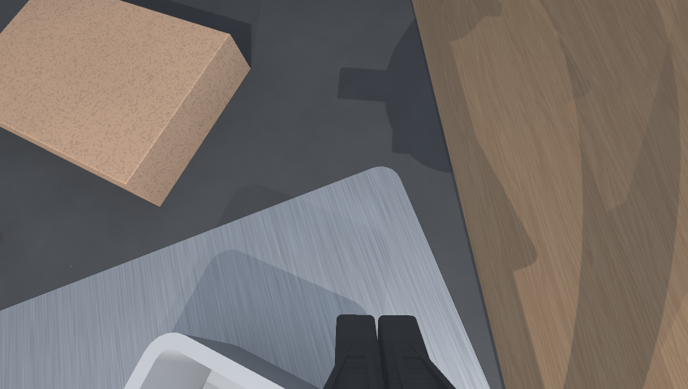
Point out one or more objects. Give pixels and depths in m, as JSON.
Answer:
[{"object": "box", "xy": [116, 87], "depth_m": 0.335}]

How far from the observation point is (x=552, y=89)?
1.299 metres

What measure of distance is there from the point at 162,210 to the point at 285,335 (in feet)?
0.440

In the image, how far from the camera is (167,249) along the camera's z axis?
12.70 inches

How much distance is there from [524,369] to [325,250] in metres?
0.927

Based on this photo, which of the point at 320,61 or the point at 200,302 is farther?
the point at 320,61

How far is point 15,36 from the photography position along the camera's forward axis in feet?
1.247

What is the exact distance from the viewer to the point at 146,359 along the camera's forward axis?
22.5cm

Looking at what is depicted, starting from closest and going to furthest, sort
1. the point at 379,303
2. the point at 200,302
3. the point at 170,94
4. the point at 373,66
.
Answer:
the point at 379,303 < the point at 200,302 < the point at 170,94 < the point at 373,66

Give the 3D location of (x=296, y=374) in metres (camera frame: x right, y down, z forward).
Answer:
(-0.028, 0.107, 0.273)

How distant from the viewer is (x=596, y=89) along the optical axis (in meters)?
1.274

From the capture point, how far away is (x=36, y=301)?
0.326 m

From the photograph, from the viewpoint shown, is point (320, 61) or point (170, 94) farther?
point (320, 61)

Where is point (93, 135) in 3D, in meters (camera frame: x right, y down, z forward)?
(-0.176, -0.041, 0.321)

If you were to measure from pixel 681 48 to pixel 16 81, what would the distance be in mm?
1539

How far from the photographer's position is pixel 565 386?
1.013 metres

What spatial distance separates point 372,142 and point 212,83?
0.127m

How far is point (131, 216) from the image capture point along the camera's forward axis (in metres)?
0.340
